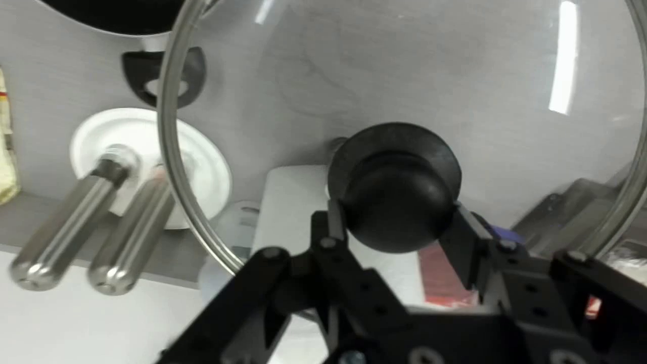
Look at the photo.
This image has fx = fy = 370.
Input: How much extra depth does the spot at pixel x=307, y=259 have over the spot at pixel x=341, y=322? A rough figure will do. Reply in plain English.
Output: 1 inch more distance.
Input: Depth of the black knob seen at x=397, y=202 from the viewer? A rough figure will do. Reply in plain English.
Output: Estimated at 6 inches.
Input: What's the z-distance of the spot at pixel x=261, y=280 from the camera? A rough figure will do. Reply in plain English.
Output: About 4 inches.
Input: closer one? the spot at pixel x=279, y=324 / the spot at pixel x=533, y=306
Reply in plain English.
Output: Should be the spot at pixel x=533, y=306.
Input: Depth-wise, which is further back, the spot at pixel x=467, y=283 or the spot at pixel x=591, y=153? Reply in plain English.
Output: It would be the spot at pixel x=591, y=153.
